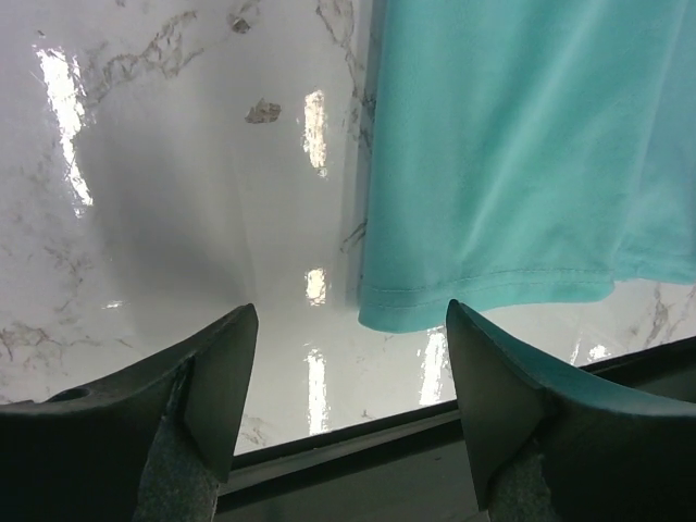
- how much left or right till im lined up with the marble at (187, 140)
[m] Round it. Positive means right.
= -0.05
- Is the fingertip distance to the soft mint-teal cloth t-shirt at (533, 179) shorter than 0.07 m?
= no
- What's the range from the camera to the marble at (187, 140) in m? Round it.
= 0.13
